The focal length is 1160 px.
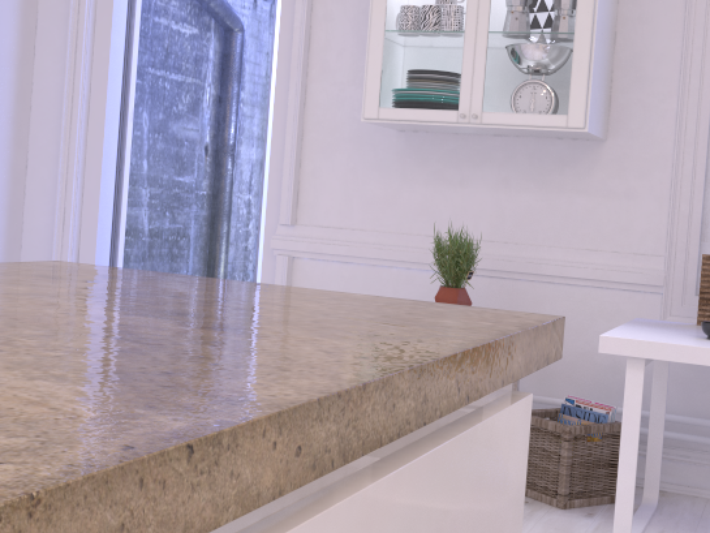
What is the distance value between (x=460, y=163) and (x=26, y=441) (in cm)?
408

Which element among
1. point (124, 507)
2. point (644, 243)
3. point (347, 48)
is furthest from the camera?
point (347, 48)

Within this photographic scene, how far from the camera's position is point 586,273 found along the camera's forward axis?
169 inches

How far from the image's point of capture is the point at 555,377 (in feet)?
14.4

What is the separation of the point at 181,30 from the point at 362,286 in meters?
1.70

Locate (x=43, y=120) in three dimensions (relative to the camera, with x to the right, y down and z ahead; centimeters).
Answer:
(-142, -66, 519)

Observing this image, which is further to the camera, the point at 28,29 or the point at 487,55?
the point at 28,29

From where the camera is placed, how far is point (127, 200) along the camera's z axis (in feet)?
17.5

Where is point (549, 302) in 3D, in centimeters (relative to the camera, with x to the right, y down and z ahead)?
(73, 14, 438)

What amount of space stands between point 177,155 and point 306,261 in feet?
3.79

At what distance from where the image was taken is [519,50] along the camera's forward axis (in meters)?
3.99

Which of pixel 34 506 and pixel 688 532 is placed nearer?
pixel 34 506

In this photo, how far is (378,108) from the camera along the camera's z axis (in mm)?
4183

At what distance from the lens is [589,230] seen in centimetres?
431

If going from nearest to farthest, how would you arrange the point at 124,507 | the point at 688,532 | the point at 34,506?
the point at 34,506 → the point at 124,507 → the point at 688,532

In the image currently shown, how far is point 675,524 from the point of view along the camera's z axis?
373 cm

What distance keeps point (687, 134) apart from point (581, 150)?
1.24 ft

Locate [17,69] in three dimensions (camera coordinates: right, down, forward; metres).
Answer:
(-1.51, -0.88, 5.10)

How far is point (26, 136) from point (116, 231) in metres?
0.60

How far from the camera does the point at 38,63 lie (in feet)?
17.0

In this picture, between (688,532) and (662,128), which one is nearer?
(688,532)

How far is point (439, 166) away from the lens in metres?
4.52

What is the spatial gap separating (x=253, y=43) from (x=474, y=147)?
177 cm
